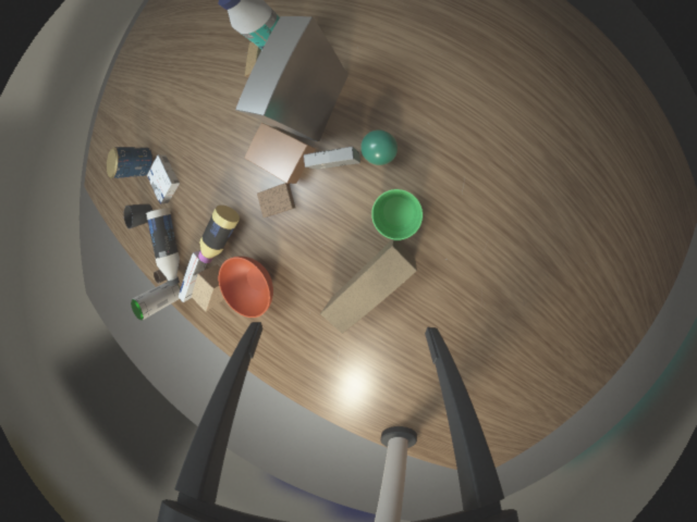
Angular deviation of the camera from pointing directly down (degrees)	21
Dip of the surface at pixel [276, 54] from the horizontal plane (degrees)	0
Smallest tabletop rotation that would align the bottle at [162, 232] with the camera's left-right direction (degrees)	84
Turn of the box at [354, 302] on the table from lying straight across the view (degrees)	48
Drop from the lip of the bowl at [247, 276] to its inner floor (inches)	2
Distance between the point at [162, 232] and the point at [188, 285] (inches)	5
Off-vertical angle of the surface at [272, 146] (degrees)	90
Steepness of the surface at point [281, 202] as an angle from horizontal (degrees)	0
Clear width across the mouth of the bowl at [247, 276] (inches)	4
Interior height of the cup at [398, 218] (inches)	2
